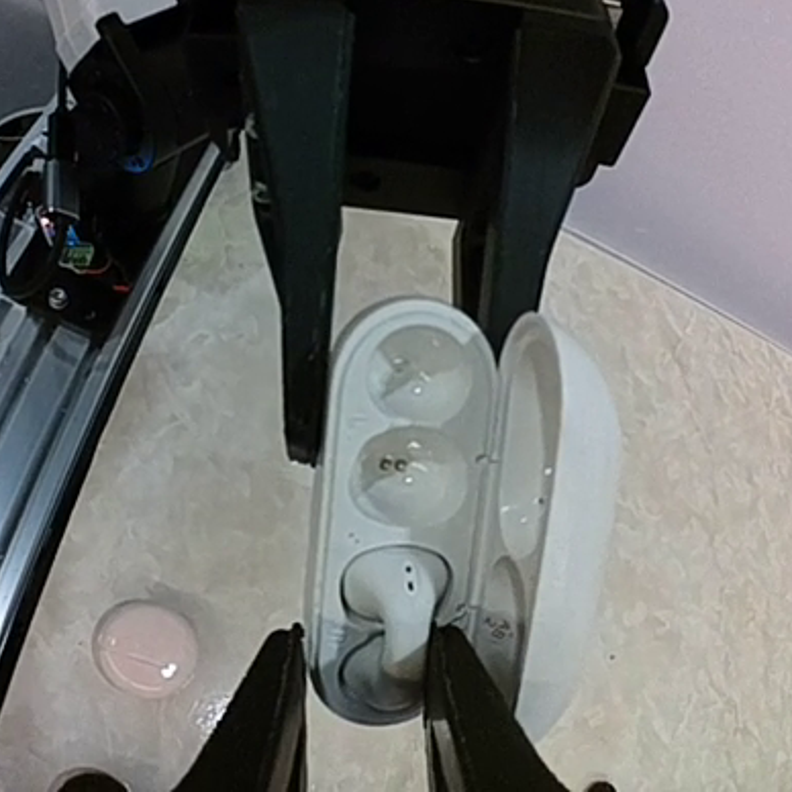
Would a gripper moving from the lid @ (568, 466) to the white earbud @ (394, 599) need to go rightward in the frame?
No.

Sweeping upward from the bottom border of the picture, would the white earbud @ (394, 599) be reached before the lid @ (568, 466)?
Yes.

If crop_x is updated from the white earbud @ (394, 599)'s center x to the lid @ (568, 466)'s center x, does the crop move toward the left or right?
Right.

